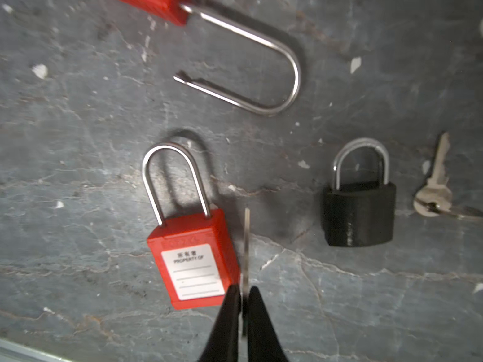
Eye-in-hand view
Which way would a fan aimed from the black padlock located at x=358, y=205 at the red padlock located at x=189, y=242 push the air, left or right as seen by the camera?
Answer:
Left.
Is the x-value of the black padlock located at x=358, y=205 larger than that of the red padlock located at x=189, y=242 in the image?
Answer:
Yes.
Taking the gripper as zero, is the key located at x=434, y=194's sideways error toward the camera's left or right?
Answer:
Right.
